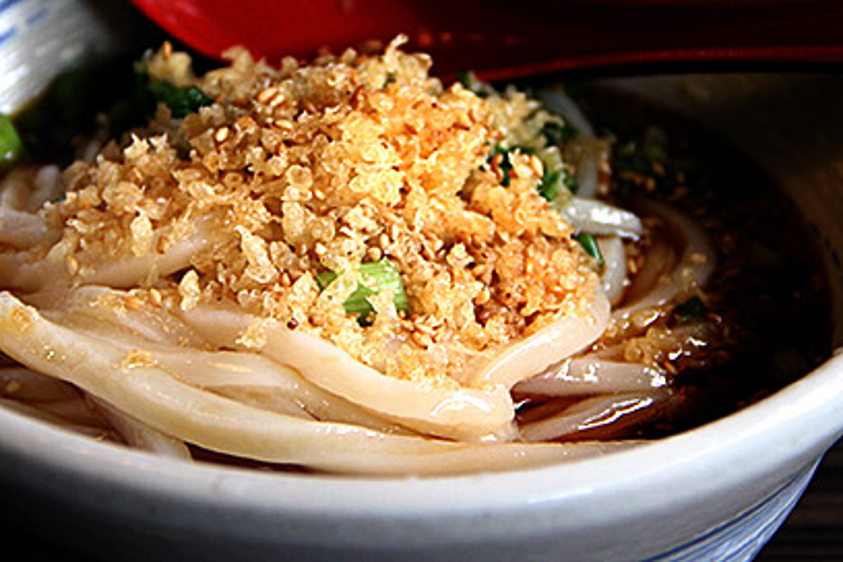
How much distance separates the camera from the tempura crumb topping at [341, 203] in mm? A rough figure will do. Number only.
305
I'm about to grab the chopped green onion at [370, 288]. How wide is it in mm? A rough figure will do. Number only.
8
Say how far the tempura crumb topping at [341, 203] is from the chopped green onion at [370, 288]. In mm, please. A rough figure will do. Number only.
14
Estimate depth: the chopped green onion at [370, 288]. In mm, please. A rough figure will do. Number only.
300
